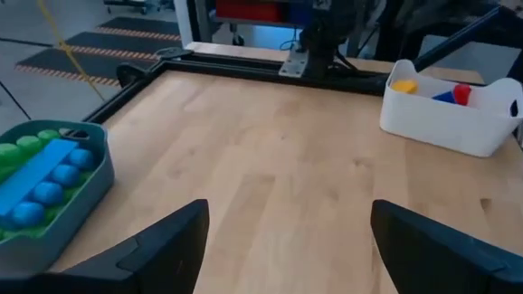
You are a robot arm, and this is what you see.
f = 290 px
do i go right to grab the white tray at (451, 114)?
Yep.
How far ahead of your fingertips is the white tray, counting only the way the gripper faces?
0.343 metres.
